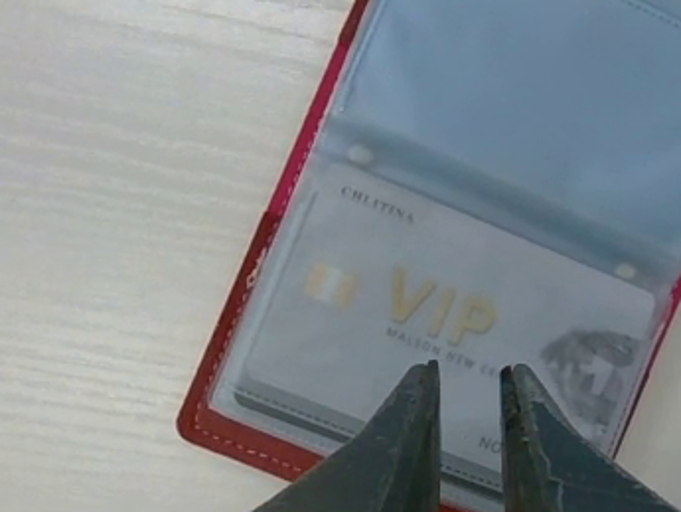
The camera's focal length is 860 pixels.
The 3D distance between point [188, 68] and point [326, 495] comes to 14.5 centimeters.
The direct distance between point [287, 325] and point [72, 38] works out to 8.4 centimeters.
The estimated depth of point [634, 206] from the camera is 20.0 centimeters.
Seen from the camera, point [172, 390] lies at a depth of 21.2 centimeters.
